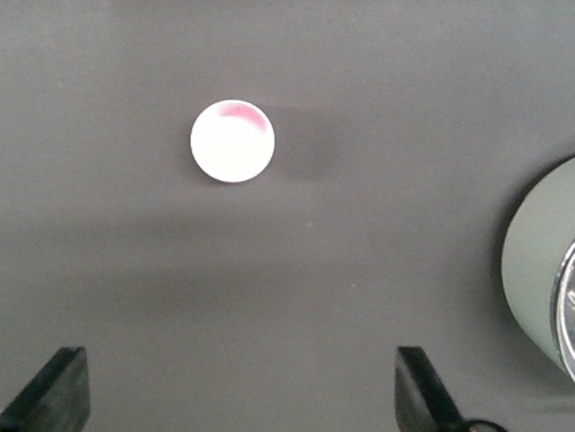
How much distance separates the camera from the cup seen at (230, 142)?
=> ~55.6 centimetres
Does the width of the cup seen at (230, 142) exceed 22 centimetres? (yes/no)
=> no
